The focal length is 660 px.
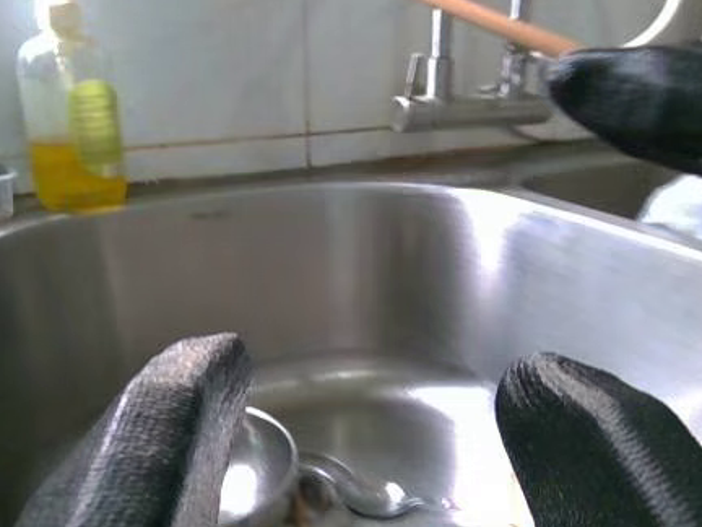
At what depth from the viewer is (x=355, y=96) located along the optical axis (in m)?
0.66

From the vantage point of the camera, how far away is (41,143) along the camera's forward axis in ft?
1.62

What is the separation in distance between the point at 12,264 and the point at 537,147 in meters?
0.55

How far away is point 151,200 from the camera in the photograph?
21.43 inches

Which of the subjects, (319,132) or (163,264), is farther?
(319,132)

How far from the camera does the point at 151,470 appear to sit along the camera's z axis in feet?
0.20

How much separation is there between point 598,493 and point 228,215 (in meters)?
0.52

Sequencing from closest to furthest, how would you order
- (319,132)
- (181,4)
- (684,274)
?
(684,274), (181,4), (319,132)

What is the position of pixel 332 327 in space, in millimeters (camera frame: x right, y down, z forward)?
(-17, 61, 622)

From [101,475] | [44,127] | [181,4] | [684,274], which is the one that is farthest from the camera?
[181,4]

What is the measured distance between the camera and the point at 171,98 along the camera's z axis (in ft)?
1.91

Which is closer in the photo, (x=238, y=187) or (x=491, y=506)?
(x=491, y=506)

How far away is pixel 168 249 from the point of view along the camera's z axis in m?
0.55

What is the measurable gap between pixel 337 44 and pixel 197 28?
0.441 feet

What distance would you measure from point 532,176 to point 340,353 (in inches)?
9.84

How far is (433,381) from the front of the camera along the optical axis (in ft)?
1.99

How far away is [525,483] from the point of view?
0.315 feet

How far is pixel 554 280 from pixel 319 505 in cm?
25.4

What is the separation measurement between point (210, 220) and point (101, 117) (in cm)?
12.0

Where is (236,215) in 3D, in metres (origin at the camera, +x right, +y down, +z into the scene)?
(-0.099, -0.041, 0.573)

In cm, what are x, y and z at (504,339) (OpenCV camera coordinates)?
(13.1, 6.5, 56.4)

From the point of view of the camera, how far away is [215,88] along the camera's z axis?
0.60 metres
